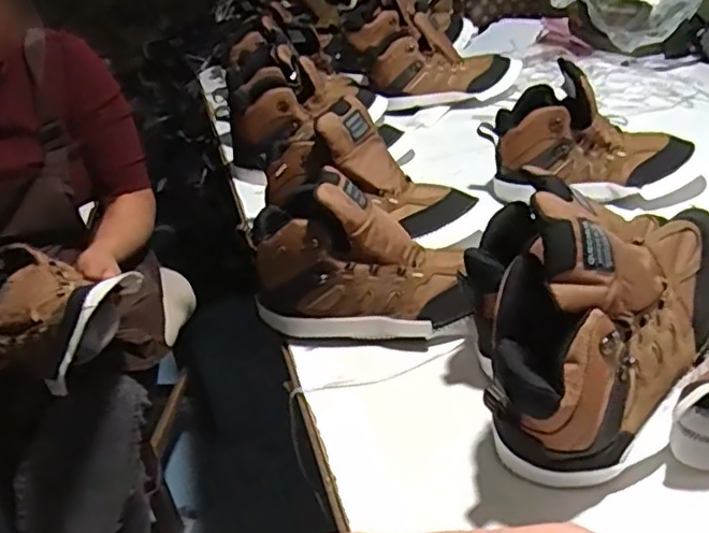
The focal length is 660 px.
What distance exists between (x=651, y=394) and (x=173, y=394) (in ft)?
3.87

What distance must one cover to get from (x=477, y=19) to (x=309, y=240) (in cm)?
127.7

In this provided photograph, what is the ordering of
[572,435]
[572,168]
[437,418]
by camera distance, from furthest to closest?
[572,168], [437,418], [572,435]

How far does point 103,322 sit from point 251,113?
413 millimetres

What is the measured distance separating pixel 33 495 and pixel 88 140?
0.53 metres

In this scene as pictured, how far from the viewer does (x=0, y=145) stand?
98.2 centimetres

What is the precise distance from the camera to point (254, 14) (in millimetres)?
1463

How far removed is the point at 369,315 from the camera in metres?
0.65

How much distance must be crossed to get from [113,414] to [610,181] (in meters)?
0.73

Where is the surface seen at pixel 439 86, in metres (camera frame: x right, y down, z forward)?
(0.162, -0.342, 1.253)

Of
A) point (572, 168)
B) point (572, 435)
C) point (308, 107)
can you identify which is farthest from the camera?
point (308, 107)

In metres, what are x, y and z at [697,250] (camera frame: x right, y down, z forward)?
(0.288, -0.013, 0.554)

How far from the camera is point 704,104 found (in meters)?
1.13

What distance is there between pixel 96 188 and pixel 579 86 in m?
0.73

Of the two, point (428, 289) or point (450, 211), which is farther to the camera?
point (450, 211)

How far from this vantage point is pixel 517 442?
0.48 metres

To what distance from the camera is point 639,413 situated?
1.622 ft

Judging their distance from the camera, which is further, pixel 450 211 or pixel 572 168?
pixel 572 168

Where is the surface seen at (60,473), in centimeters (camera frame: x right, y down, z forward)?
(-39.2, 27.6, 87.9)

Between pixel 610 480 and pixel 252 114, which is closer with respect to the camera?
pixel 610 480

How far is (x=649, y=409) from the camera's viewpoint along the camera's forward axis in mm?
505

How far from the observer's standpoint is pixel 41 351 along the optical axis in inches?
30.48

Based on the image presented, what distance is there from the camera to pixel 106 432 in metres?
0.88
